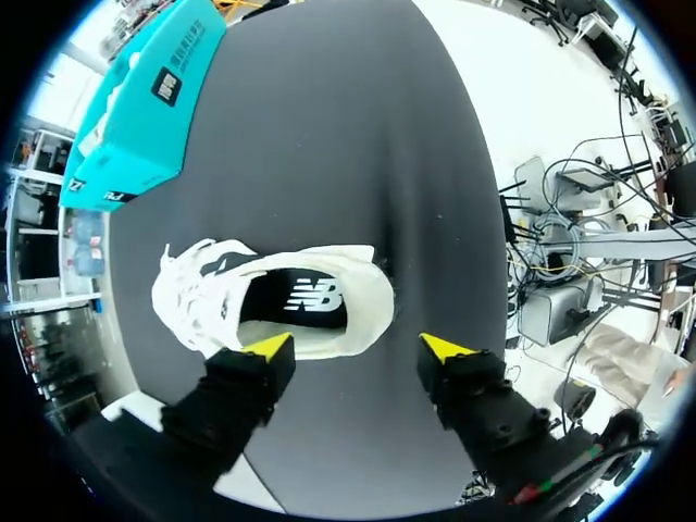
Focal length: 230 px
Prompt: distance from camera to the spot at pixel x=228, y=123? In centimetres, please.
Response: 24.5 cm

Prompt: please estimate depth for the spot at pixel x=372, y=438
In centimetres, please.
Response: 23.4 cm

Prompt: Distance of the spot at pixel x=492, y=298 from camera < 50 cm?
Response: yes

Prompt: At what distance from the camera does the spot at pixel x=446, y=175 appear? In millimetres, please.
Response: 224 mm

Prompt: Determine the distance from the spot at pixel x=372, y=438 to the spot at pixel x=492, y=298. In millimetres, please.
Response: 237 mm

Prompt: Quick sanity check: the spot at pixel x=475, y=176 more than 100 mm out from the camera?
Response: yes

